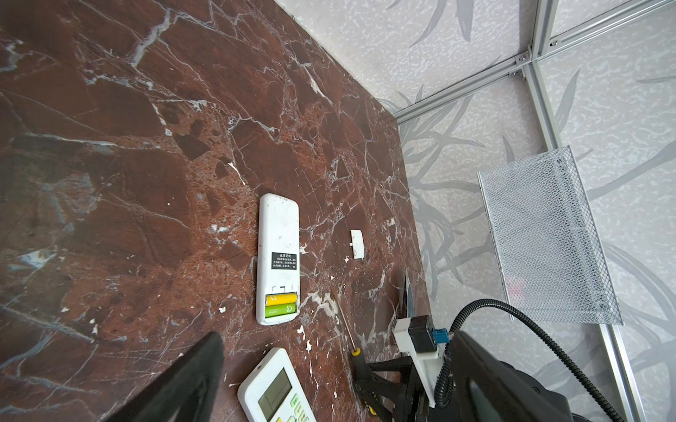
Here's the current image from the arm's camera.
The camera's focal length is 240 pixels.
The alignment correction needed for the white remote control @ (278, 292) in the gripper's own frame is 62 millimeters left and 105 millimeters down.
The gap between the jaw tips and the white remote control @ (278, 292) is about 182 millimeters.
